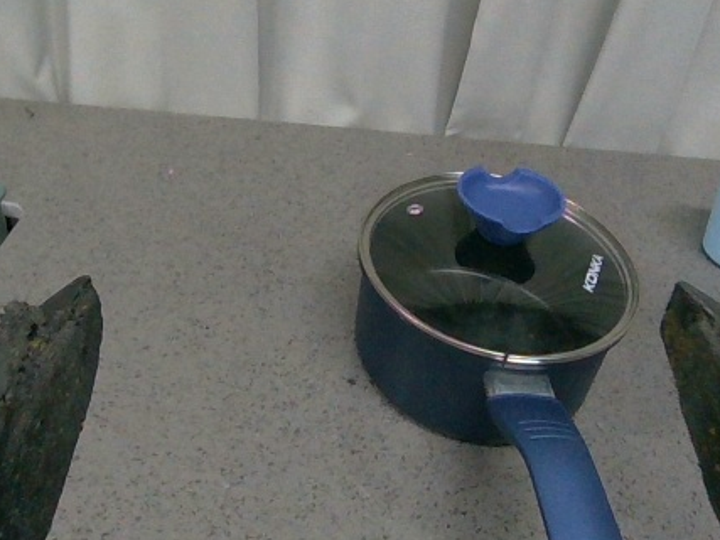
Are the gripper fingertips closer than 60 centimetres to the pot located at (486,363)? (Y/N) Y
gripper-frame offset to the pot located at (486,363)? right: 8.1 centimetres, then down: 19.4 centimetres, then forward: 17.9 centimetres
